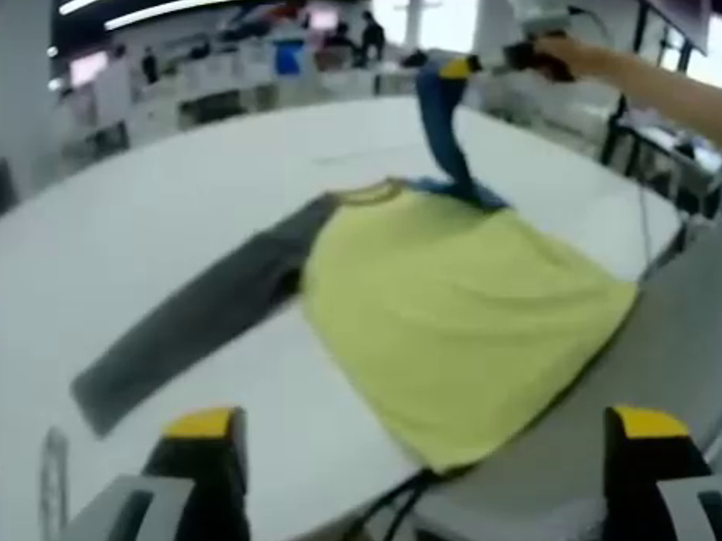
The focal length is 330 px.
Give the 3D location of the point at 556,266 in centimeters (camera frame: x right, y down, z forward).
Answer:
(25.6, -0.6, 38.9)

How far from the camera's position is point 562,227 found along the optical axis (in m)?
0.47

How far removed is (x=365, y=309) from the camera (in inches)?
13.38

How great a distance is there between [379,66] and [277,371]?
9.967 feet

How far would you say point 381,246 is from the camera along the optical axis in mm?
427

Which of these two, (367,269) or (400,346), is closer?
(400,346)

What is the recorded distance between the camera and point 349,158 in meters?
0.69

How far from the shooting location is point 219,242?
44.4cm

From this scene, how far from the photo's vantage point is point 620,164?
1689 millimetres

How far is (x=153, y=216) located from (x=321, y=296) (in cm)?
39.5

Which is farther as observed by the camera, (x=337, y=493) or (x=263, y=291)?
(x=263, y=291)

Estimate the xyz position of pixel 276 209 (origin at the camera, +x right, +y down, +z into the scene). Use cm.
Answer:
(-13.6, -9.4, 51.3)

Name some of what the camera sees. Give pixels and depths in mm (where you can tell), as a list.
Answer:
- grey sleeve [191, 329]: 318 mm
- grey sheet [647, 376]
- white table [96, 235]

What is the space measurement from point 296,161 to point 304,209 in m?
0.23

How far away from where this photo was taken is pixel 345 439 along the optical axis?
23.3 cm

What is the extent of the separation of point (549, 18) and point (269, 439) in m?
0.50

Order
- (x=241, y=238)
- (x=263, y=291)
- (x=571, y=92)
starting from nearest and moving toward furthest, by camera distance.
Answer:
(x=263, y=291) → (x=241, y=238) → (x=571, y=92)

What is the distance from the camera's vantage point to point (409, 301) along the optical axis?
348 millimetres
